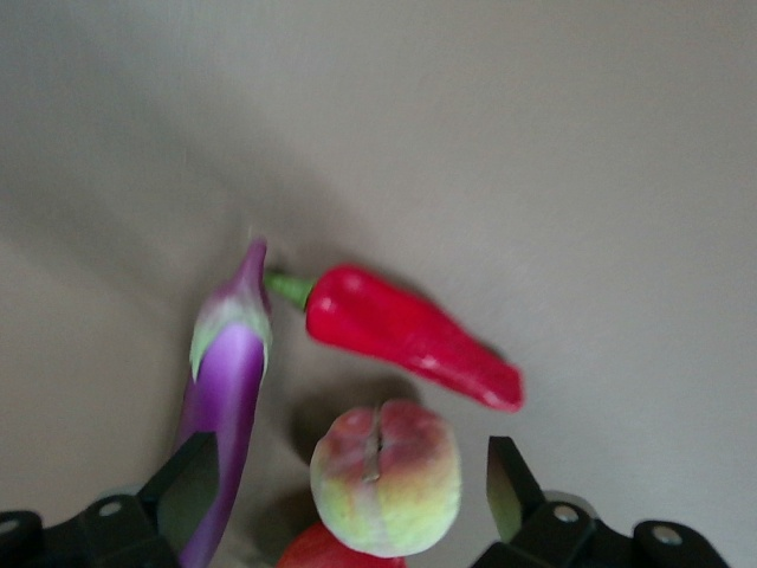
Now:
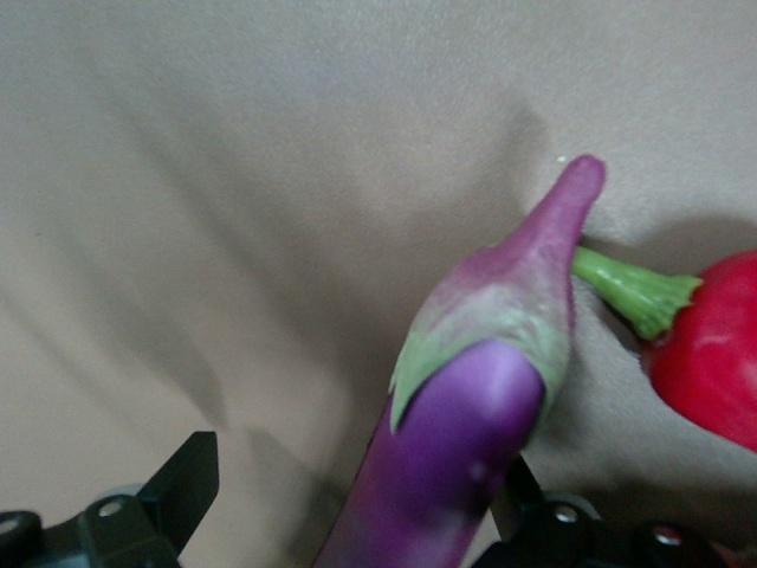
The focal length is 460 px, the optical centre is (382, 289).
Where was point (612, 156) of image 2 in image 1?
[280, 229]
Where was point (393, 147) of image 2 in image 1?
[176, 234]
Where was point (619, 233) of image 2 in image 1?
[292, 263]
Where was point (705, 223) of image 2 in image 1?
[326, 254]
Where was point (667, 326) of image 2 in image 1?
[309, 301]
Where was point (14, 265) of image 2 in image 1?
out of view
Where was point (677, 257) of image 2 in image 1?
[319, 270]
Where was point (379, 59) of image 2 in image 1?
[161, 194]
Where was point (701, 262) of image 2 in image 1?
[329, 271]
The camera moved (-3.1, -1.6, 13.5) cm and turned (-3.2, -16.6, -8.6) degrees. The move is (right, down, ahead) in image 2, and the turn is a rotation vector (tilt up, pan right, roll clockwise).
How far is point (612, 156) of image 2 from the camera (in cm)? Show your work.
Match in image 1: (280, 229)
Lens distortion: small
With the camera's turn undone = (280, 229) rotated by (3.2, 16.6, 8.6) degrees = (426, 199)
Shift in x = 426 - 612 = -186 px
Pixels from centre = 426 - 382 = 44 px
Depth = (focal length * move right - pixels from centre * move ahead) / shift = (460 * (-3.1) - 44 * 13.5) / (-186) = (-1426 - 594) / (-186) = -2020 / (-186) = 10.9 cm
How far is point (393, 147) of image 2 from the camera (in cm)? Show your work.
Match in image 1: (176, 234)
Lens distortion: small
With the camera's turn undone = (176, 234) rotated by (3.2, 16.6, 8.6) degrees = (331, 194)
Shift in x = 331 - 393 = -62 px
Pixels from centre = 331 - 382 = -51 px
Depth = (focal length * move right - pixels from centre * move ahead) / shift = (460 * (-3.1) - (-51) * 13.5) / (-62) = (-1426 - (-688.5)) / (-62) = -737.5 / (-62) = 11.9 cm
